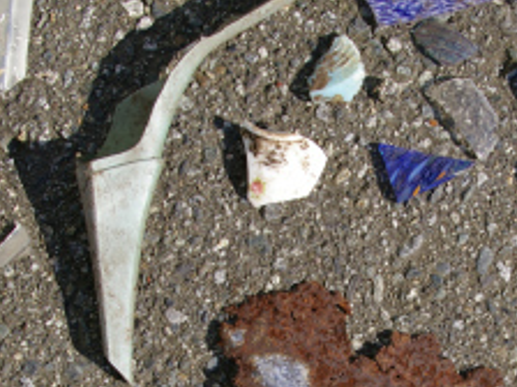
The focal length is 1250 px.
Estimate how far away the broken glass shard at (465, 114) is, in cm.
56.7
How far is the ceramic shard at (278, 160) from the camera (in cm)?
56.6
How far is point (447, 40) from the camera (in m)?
0.568
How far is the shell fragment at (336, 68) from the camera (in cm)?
56.9
